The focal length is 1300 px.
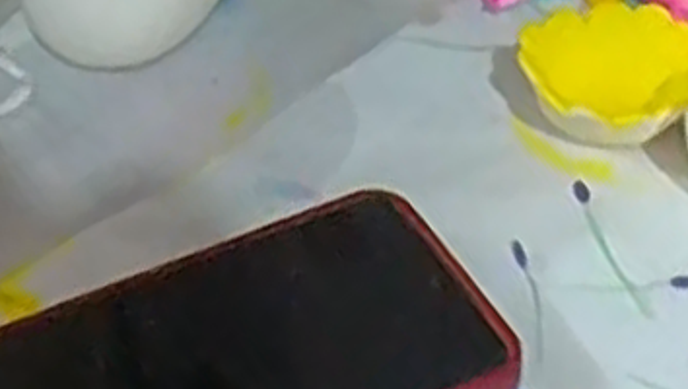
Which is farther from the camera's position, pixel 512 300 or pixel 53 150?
pixel 53 150

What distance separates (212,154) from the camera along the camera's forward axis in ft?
1.364

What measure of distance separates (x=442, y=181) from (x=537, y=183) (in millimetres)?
29

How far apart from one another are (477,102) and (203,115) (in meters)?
0.091

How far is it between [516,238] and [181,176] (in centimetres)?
10.7

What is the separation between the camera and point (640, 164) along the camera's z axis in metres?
0.397

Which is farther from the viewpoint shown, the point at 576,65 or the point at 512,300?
the point at 576,65

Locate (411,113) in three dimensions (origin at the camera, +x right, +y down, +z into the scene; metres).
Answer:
(0.022, -0.026, 0.426)

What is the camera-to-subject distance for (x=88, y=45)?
1.494 feet

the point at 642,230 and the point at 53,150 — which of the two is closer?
the point at 642,230

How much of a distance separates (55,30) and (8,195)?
7.3 centimetres

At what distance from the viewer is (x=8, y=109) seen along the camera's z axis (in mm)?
441

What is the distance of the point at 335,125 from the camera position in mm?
426

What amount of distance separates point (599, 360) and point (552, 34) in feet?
0.384

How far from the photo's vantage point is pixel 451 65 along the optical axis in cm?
44.3

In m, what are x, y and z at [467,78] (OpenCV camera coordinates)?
(0.041, -0.039, 0.437)

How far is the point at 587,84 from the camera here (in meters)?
0.396

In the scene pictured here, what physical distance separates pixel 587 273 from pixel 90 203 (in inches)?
6.06

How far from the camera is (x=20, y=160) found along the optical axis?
0.422 metres

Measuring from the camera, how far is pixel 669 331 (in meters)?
0.345

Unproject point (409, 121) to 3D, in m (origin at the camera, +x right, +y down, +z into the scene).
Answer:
(0.021, -0.024, 0.423)
